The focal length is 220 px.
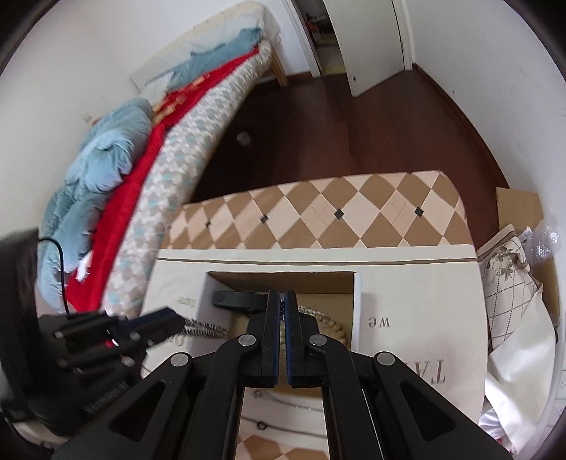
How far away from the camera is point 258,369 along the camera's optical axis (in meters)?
0.069

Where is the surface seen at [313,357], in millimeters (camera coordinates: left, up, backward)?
(-12, -44, -74)

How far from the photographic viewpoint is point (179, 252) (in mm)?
396

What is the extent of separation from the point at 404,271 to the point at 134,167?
31.99 inches

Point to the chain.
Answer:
(205, 324)

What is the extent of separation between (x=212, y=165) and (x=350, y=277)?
4.433ft

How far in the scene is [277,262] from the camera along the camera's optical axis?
0.310m

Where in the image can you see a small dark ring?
[261, 425]

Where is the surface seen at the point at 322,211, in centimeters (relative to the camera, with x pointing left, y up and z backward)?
(-6.1, 4.3, -32.3)

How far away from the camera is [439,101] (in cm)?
94.2

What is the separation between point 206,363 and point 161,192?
0.582 meters

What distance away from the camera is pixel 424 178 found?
0.285 m

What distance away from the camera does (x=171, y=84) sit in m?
1.352

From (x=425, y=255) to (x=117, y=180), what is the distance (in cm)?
85.5

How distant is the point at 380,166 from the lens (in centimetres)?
87.7

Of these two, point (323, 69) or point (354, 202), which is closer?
point (354, 202)

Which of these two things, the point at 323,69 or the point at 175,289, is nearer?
the point at 175,289

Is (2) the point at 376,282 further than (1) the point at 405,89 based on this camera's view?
No

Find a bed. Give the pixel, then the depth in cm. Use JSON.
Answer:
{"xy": [134, 184], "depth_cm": 53.2}

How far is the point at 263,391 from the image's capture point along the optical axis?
22.8 centimetres
